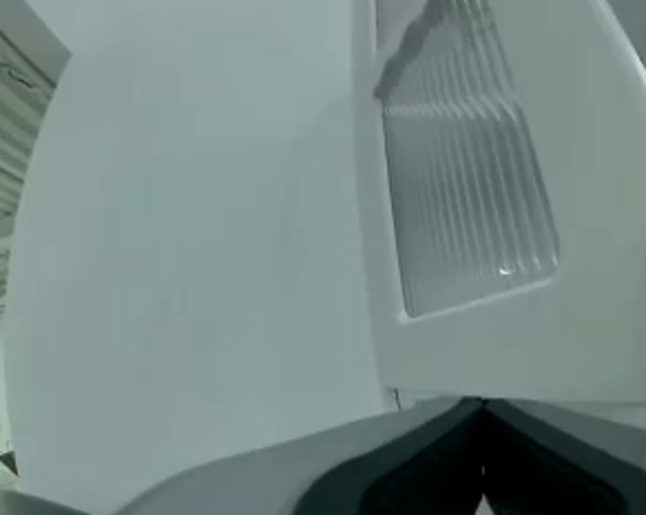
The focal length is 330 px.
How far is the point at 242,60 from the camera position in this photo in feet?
2.581

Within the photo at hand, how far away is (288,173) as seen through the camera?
2.201ft

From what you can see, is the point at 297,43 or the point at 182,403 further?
the point at 297,43

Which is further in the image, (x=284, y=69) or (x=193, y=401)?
(x=284, y=69)

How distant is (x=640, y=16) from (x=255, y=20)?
0.940 metres

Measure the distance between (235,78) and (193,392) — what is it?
2.164ft

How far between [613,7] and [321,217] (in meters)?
0.742

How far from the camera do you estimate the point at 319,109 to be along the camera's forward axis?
0.689 meters

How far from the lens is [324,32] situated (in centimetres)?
74.9

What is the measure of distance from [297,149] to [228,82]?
27.6 centimetres

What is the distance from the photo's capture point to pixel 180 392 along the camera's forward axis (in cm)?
63.7

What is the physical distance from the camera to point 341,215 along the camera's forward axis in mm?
620

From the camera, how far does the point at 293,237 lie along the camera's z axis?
2.095ft

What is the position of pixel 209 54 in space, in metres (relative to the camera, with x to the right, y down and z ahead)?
(-0.322, -0.496, 0.824)

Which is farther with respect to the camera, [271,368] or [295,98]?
[295,98]

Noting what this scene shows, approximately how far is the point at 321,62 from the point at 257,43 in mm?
198

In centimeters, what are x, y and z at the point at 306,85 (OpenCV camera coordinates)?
(-5.6, -37.1, 71.5)

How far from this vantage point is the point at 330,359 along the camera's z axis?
0.573m

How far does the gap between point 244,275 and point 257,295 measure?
0.150 feet

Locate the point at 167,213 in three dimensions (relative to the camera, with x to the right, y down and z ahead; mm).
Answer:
(-325, -86, 730)

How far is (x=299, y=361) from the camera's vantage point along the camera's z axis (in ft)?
1.934
